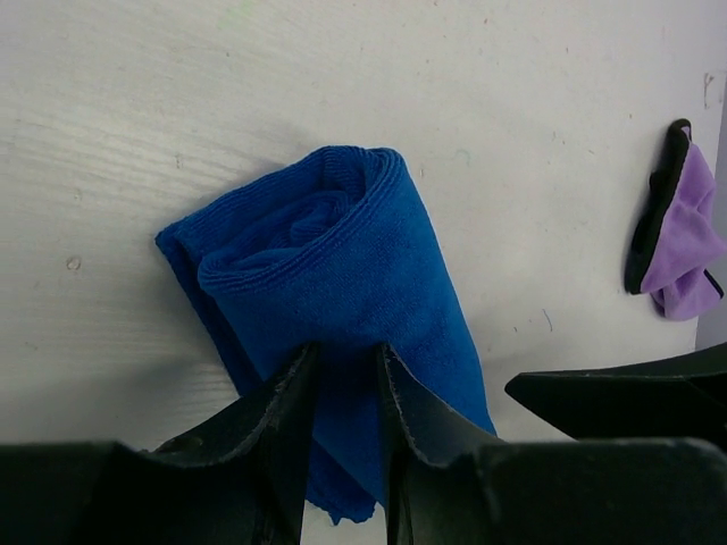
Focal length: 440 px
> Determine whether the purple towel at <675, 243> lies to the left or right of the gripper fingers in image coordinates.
right
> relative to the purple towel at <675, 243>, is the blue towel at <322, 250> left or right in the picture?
left
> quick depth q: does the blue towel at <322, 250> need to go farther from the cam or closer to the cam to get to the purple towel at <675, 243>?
farther
